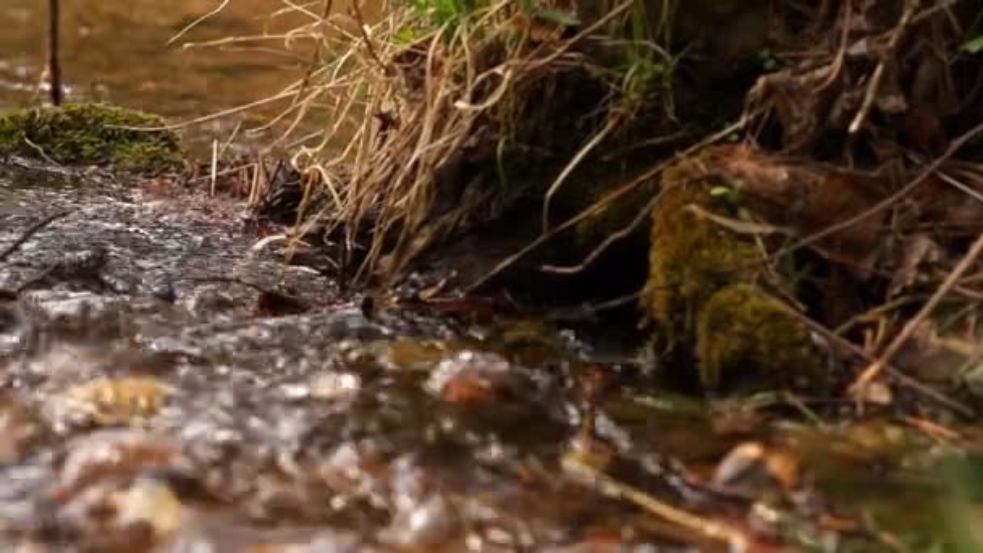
Depth-wise, of the twig seen at (600, 206) and the wet rock seen at (113, 458), the nearer is the wet rock.
As far as I can tell, the spot at pixel (487, 275) is 1.72 m from the camera.
From where the picture was taken, the moss-covered stone seen at (718, 293) is about 1.56 m away.
The spot at pixel (122, 413) lies at roughly 1.51 m from the camera.
